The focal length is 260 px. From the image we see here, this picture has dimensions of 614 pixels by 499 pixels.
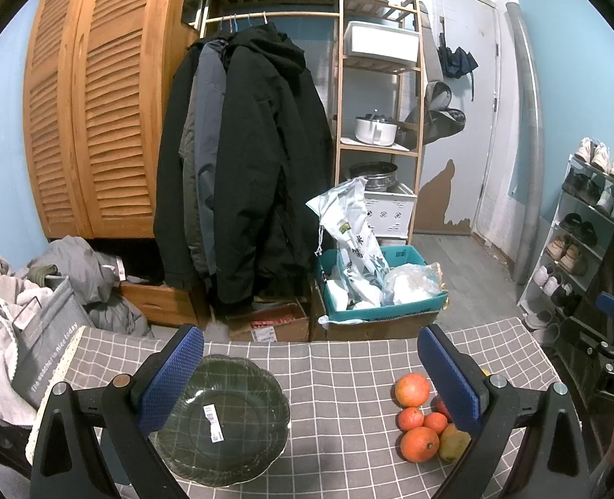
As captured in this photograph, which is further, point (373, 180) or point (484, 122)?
point (484, 122)

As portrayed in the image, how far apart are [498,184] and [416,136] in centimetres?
124.4

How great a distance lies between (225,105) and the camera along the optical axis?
527 millimetres

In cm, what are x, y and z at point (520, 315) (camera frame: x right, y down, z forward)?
(118.3, 36.4, 103.6)

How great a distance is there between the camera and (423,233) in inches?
72.49

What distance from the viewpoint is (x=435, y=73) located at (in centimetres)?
71.2

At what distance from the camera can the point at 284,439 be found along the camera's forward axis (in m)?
0.30

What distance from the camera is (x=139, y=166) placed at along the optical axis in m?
0.62

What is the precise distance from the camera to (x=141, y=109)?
53.6cm

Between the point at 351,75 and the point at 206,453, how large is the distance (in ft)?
4.18

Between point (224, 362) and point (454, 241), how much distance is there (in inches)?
73.00

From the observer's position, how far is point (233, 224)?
588 millimetres

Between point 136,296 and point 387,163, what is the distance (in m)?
1.16

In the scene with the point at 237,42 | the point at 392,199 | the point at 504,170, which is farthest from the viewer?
the point at 504,170

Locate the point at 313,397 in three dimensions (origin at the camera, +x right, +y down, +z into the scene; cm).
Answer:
(1.1, 25.2, 39.0)

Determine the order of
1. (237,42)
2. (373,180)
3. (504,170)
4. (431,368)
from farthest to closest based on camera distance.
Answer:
(504,170) > (373,180) > (237,42) > (431,368)

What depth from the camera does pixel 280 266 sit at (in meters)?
0.77

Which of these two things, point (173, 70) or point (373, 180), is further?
point (373, 180)

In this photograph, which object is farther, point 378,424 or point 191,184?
point 191,184

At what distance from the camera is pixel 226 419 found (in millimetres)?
363

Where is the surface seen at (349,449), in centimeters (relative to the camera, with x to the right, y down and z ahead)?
(6.5, 31.2, 31.3)

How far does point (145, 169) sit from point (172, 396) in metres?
0.75

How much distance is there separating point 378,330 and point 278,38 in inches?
34.60
